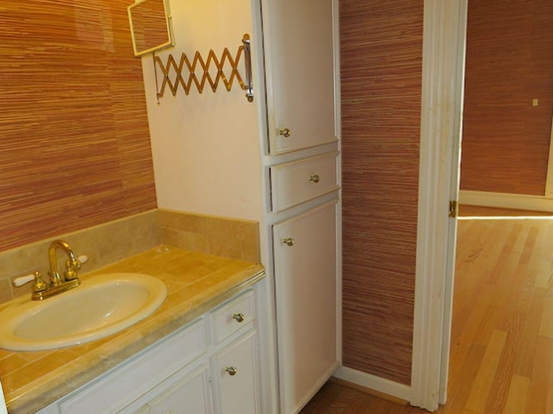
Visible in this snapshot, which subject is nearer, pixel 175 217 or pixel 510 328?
pixel 175 217

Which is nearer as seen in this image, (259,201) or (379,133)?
(259,201)

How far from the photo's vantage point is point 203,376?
140 cm

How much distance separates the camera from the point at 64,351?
3.49ft

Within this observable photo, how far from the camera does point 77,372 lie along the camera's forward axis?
1.00 meters

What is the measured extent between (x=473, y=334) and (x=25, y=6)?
107 inches

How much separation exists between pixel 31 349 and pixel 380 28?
1.63 m

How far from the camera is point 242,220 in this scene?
161 centimetres

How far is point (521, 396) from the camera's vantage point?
2084mm

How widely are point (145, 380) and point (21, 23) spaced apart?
3.74 ft

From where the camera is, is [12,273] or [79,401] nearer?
[79,401]

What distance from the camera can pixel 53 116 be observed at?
4.81 feet

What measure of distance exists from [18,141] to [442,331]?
1794mm

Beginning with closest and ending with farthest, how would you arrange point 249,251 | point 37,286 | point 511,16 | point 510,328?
point 37,286 → point 249,251 → point 510,328 → point 511,16

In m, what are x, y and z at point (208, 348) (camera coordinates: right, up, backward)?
(-0.22, -0.46, -1.41)

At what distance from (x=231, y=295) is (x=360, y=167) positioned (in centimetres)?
85

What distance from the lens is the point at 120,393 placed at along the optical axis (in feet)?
3.74

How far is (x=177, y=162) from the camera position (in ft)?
5.76

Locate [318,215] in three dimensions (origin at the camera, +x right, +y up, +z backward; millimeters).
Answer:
(177, -38, -1850)

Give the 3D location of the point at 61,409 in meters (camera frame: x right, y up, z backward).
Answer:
(-0.49, -0.46, -1.00)

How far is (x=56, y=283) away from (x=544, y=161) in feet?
17.4

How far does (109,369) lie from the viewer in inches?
42.9

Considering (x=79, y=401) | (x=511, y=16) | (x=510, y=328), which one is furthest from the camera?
(x=511, y=16)
